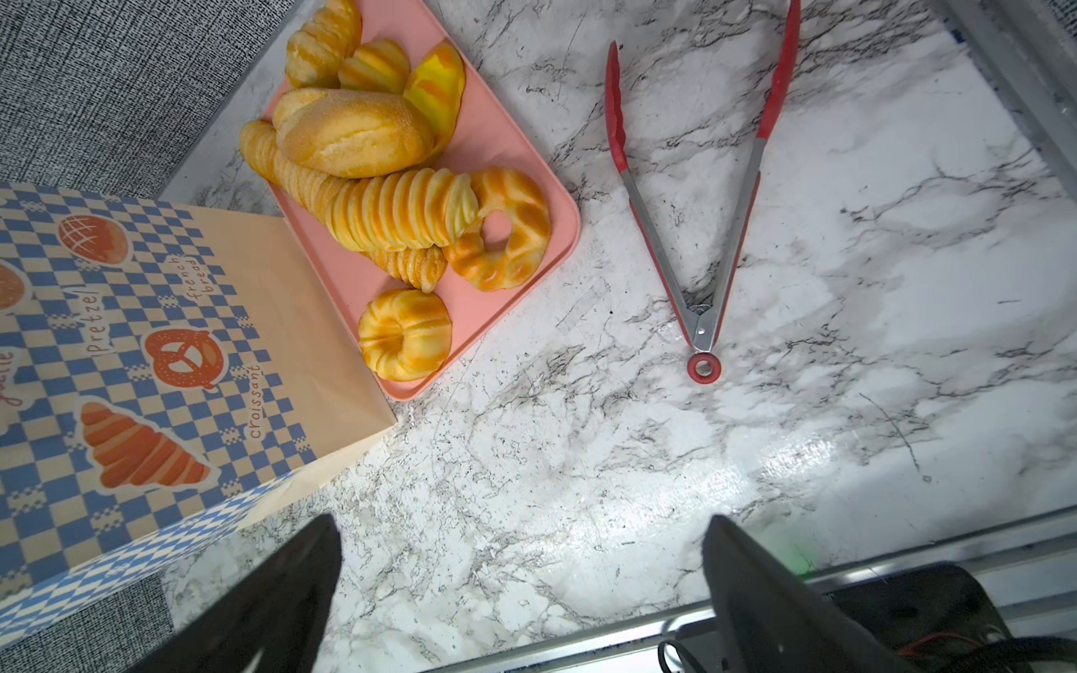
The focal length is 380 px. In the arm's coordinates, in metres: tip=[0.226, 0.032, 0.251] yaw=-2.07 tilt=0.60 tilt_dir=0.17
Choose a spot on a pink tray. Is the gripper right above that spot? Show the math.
Pink tray: at (488, 138)
Where the gripper would land: (631, 384)
Gap right in the picture: about -0.129 m
Gap up in the picture: about 0.212 m
Picture right, in the arm's axes = (cos(yaw), sin(yaw)) = (cos(-2.07), sin(-2.07)) = (-0.479, -0.878)
Picture up, in the arm's axes = (-sin(yaw), cos(yaw)) = (0.878, -0.479)
Move = gap right * picture right + gap up * picture up = -0.129 * (-0.479, -0.878) + 0.212 * (0.878, -0.479) = (0.248, 0.012) m
New position = tip + move = (0.226, 0.032) + (0.248, 0.012) = (0.474, 0.044) m
Distance to move = sqrt(0.248^2 + 0.012^2) = 0.248 m
Lined up (within 0.02 m)? 0.248 >= 0.02, so no
